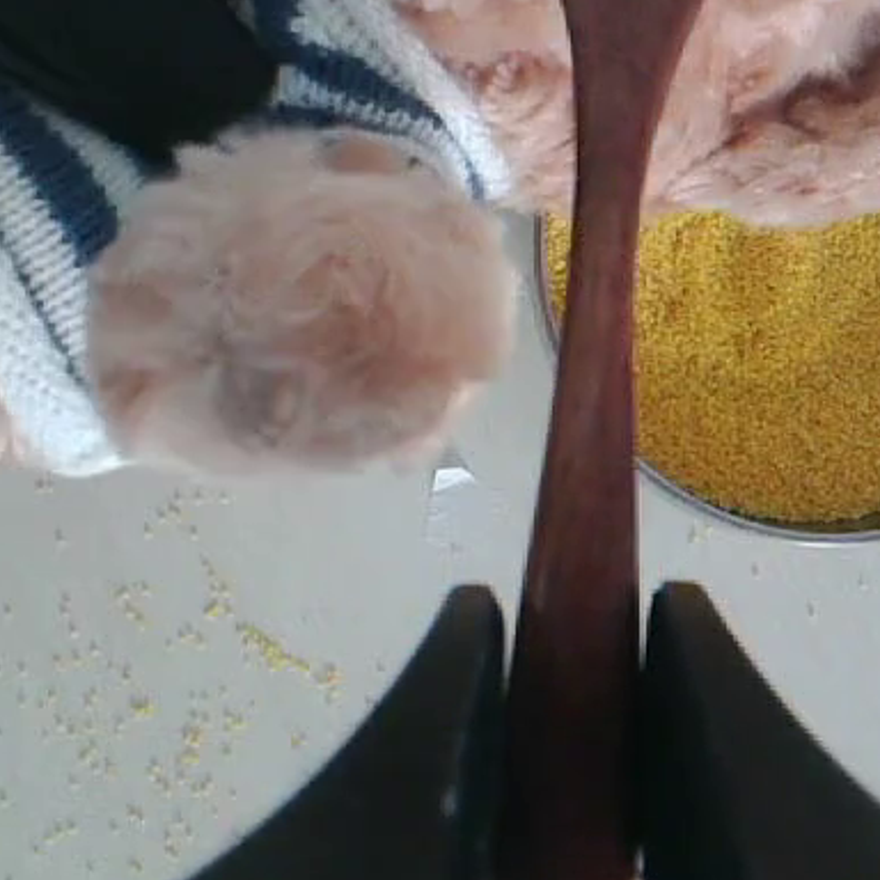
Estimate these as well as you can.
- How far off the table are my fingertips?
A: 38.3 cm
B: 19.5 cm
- B: 19.5 cm
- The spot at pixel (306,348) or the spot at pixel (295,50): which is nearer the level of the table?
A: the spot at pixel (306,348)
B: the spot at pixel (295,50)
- B: the spot at pixel (295,50)
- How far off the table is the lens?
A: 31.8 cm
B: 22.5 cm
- A: 31.8 cm
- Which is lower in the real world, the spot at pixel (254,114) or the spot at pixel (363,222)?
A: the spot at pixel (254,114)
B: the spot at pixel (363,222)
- A: the spot at pixel (254,114)
